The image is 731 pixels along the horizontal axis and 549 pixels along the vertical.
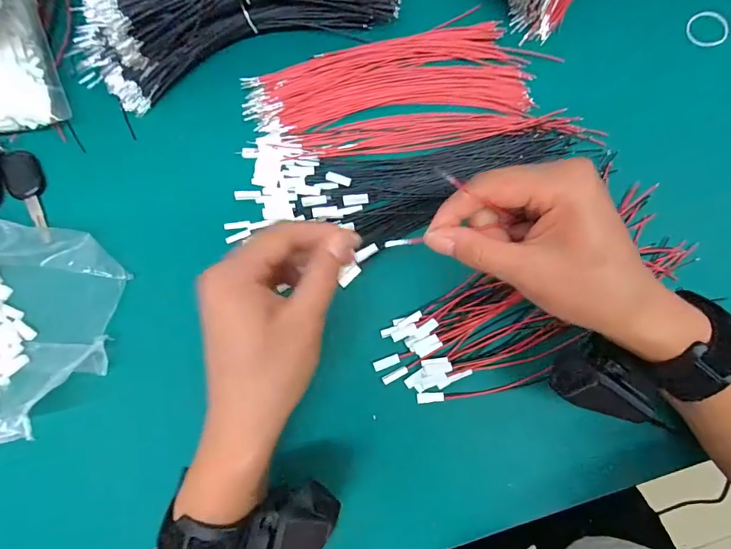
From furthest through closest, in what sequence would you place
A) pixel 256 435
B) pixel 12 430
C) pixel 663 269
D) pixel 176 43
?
pixel 176 43
pixel 663 269
pixel 12 430
pixel 256 435

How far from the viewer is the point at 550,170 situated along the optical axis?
0.200m

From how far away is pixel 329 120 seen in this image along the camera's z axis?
36.8cm

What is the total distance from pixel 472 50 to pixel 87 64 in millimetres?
313

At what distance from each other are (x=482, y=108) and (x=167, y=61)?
26.1 cm

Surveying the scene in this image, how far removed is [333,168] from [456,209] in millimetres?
149

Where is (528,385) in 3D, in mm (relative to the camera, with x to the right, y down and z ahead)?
(119, 81, 304)

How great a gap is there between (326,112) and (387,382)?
22.9 centimetres

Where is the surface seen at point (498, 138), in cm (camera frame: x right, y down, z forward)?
(10.9, -11.1, 35.0)

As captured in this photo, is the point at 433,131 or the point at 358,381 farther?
the point at 433,131

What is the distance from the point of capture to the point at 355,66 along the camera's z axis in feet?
1.240

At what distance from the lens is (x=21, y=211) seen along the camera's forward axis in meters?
0.361

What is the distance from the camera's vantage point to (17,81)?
0.361 m

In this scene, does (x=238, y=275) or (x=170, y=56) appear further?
(x=170, y=56)

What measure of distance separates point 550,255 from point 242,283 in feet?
0.508

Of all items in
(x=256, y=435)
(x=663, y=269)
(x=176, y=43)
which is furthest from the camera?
(x=176, y=43)

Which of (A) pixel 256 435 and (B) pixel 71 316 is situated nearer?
(A) pixel 256 435

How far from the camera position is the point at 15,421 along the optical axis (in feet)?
0.888

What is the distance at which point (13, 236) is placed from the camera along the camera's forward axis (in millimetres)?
300

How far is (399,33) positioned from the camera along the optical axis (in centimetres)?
40.3

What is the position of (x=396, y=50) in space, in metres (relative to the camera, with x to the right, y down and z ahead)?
(0.028, -0.194, 0.378)

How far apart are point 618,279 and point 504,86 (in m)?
0.223

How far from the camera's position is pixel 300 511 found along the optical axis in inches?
9.10
